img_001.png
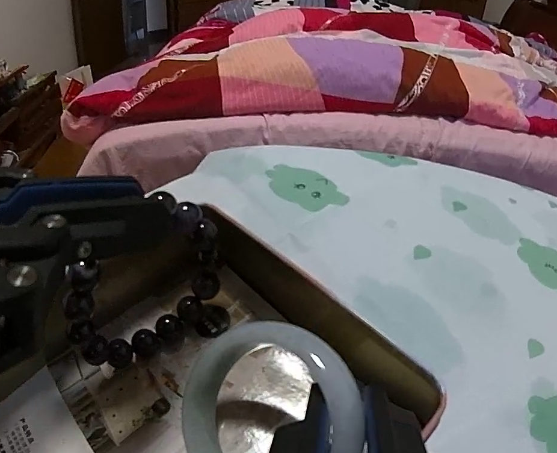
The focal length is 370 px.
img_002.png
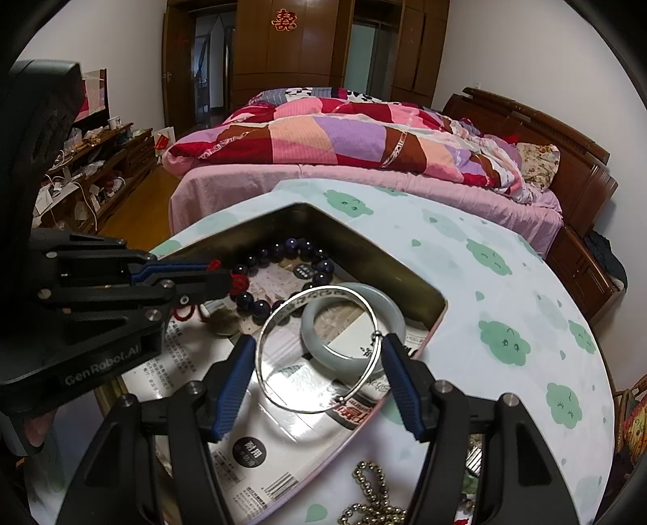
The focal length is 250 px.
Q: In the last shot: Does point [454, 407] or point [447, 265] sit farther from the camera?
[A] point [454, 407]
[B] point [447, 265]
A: B
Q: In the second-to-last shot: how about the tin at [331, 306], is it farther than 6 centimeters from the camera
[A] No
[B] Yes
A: B
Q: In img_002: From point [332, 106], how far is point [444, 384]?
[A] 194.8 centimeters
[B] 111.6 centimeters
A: B
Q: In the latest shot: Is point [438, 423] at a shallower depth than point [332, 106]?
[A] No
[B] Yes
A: B
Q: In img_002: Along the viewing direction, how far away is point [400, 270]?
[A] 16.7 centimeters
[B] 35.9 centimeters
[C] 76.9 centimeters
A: A
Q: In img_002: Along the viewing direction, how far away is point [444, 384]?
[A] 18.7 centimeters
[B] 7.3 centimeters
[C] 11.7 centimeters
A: B
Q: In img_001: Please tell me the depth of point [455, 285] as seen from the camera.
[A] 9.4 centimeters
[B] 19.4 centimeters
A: B
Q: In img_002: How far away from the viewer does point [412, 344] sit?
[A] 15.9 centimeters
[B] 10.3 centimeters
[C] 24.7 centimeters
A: A
